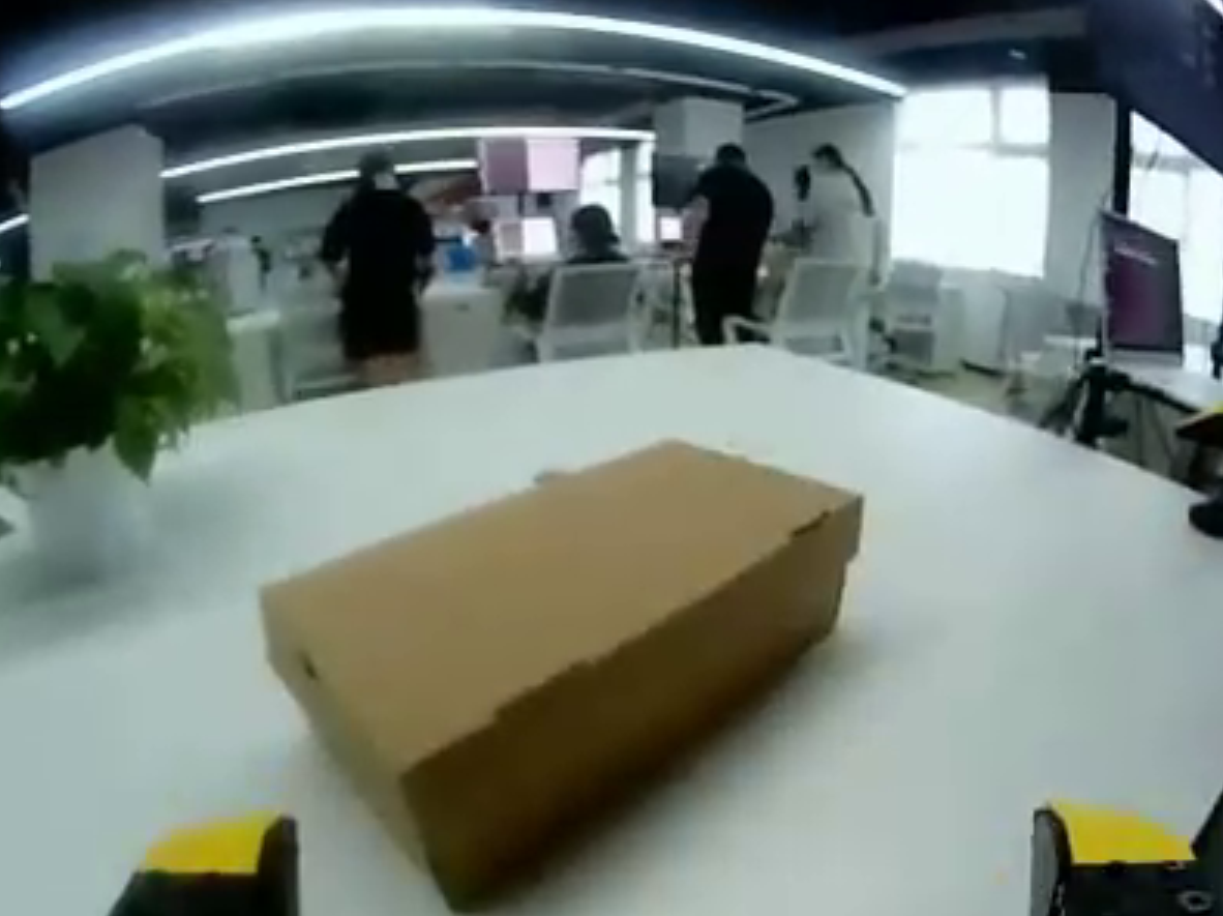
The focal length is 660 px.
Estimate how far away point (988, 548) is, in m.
0.514
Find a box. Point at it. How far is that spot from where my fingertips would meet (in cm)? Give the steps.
Where the fingertips would meet: at (653, 785), depth ≈ 12.4 cm
Box: at (501, 662), depth ≈ 23.2 cm
Forward = object depth - fingertip depth = 23.2 - 12.4 = 10.8 cm
Right of the fingertips ≈ -5.8 cm
Down from the fingertips ≈ -0.3 cm
Total distance = √(forward² + right² + down²) = √(10.8² + (-5.8)² + (-0.3)²) = 12.3 cm
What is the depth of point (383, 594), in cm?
27.4
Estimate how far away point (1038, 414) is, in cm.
237.6
